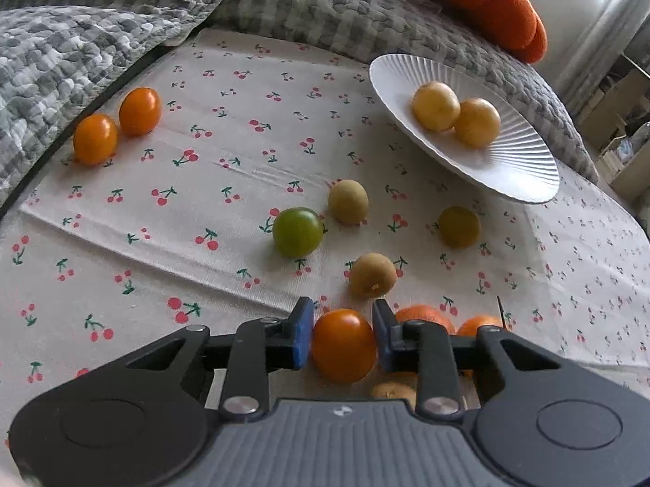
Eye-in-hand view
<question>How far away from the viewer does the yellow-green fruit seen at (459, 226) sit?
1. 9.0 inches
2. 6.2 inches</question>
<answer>1. 9.0 inches</answer>
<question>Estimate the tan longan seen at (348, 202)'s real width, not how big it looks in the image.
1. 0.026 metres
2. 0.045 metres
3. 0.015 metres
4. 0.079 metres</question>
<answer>1. 0.026 metres</answer>
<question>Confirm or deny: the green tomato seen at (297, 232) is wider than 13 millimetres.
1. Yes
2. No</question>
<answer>1. Yes</answer>
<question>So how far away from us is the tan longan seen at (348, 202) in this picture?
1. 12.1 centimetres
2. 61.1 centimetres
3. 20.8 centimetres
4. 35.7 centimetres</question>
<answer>3. 20.8 centimetres</answer>
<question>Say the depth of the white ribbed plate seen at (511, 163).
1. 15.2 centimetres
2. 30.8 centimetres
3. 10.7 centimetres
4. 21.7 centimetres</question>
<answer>2. 30.8 centimetres</answer>
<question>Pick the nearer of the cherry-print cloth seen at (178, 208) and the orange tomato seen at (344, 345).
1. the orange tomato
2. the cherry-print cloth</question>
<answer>1. the orange tomato</answer>
